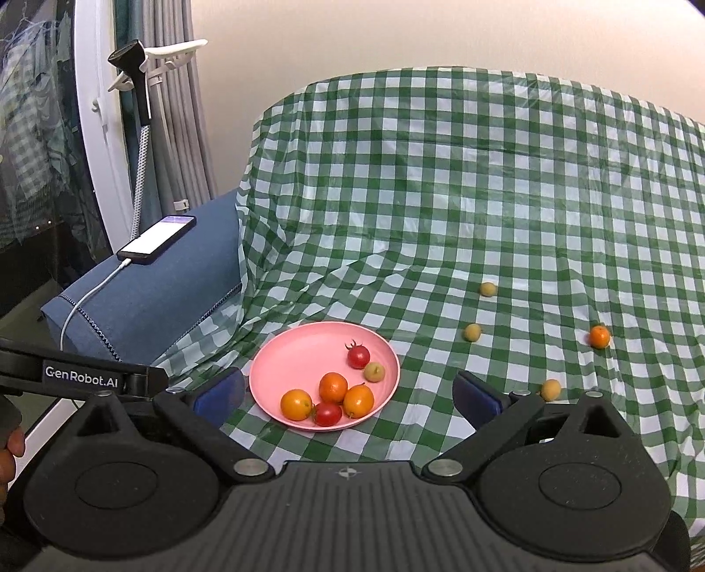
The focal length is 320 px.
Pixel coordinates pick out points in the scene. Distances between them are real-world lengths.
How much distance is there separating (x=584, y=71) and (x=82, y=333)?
116.9cm

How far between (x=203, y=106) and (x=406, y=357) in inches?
44.84

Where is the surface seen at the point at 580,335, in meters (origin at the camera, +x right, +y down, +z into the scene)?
(0.393, 0.070, 0.453)

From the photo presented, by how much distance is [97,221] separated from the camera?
5.138ft

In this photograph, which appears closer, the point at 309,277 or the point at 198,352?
the point at 198,352

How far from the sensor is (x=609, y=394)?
332 mm

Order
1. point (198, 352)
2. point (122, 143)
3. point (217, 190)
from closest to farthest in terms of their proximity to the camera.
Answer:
point (198, 352), point (122, 143), point (217, 190)

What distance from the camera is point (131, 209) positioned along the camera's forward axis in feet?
3.320

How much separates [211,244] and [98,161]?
83.7 centimetres

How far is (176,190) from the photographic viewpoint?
88.8cm

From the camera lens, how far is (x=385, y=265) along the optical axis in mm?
681

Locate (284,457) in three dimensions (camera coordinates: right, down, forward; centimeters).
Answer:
(-7.2, 18.7, 33.8)

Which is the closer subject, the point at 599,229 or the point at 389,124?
the point at 599,229

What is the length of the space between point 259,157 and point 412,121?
0.368 metres

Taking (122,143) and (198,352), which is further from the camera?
(122,143)

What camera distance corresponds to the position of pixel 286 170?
0.734 metres

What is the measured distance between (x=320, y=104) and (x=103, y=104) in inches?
32.03

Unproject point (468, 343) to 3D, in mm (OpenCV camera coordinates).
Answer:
(185, 76, 479)

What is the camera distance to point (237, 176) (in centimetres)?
111.9

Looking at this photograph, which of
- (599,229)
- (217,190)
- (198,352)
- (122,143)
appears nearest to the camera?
(198,352)

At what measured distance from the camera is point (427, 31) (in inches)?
25.64

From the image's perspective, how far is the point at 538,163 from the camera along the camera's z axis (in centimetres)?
60.6

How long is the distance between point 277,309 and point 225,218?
8.20 inches
